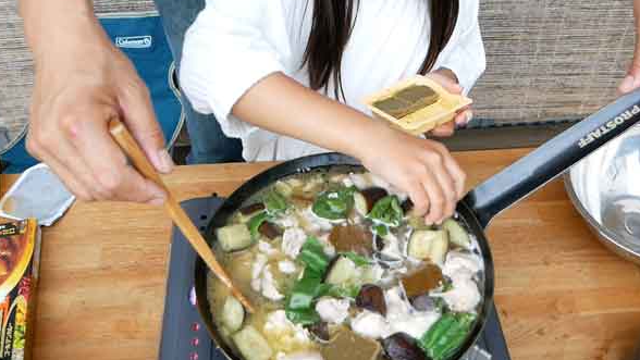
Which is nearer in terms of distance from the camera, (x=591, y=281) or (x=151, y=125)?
(x=151, y=125)

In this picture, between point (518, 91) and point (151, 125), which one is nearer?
point (151, 125)

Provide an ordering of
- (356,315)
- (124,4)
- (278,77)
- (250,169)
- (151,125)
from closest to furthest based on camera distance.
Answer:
1. (151,125)
2. (356,315)
3. (278,77)
4. (250,169)
5. (124,4)

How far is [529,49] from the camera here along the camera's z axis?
1998mm

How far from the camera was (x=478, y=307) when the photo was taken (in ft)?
2.44

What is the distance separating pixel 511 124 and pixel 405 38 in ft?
4.13

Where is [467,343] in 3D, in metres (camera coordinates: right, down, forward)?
(0.17, 0.19, 0.68)

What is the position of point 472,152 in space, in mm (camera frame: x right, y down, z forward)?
(302, -54, 1131)

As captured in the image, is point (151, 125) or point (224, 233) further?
point (224, 233)

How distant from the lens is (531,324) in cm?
88

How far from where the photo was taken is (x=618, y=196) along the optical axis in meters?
1.07

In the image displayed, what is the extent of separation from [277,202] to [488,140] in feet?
5.31

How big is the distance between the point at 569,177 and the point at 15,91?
73.7 inches

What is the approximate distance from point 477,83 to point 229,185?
1.30 m

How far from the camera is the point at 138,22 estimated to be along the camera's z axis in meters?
1.86

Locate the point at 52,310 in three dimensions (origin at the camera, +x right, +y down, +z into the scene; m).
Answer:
(-0.41, 0.20, 0.88)

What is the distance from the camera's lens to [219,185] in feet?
3.49

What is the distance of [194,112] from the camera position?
141 centimetres

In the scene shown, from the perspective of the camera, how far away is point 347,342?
718 mm

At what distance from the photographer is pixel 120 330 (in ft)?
2.82

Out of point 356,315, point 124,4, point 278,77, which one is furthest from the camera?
point 124,4

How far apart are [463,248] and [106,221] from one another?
0.61 metres

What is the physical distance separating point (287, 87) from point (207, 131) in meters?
0.58
